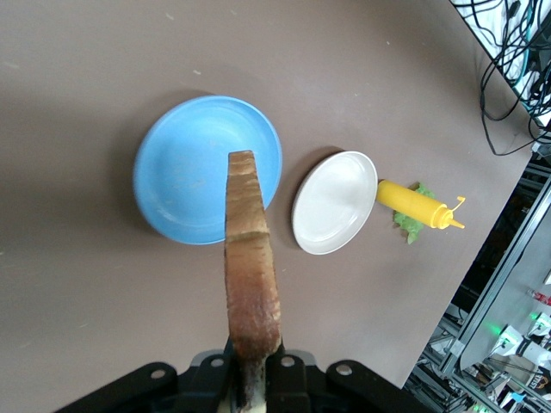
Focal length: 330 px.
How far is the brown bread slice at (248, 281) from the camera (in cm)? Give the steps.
Real size ~ 1.8 cm
Edges: (224, 283), (275, 279)
Size in the image = sqrt((275 - 224)**2 + (283 - 279)**2) = 51 px
Distance = focal length * real size / size in the image = 330 * 1.8 / 51 = 11.6 cm
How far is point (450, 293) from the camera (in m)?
1.278
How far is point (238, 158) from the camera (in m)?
0.188
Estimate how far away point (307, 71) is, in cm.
47.7
